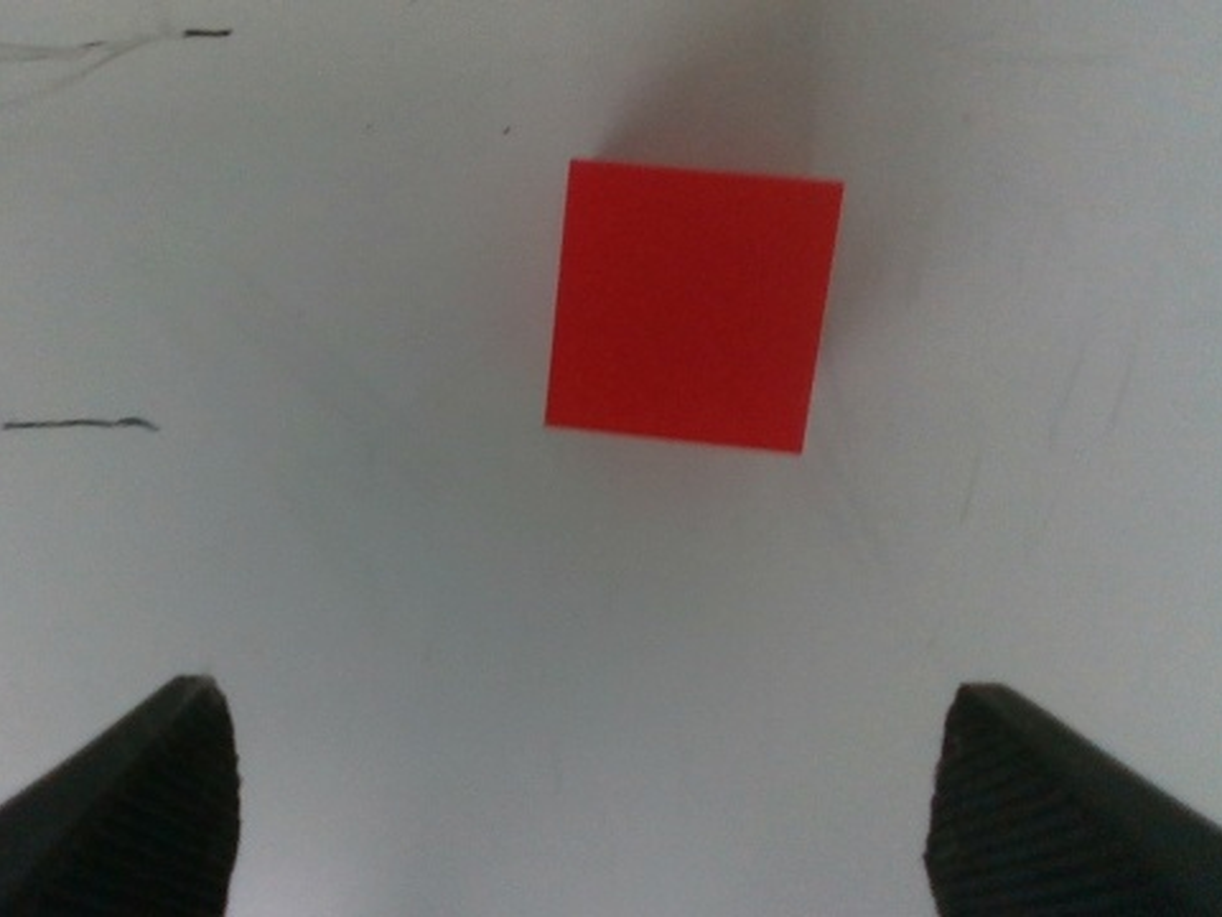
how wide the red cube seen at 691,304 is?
4.7 cm

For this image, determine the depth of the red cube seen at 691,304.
20.4 cm

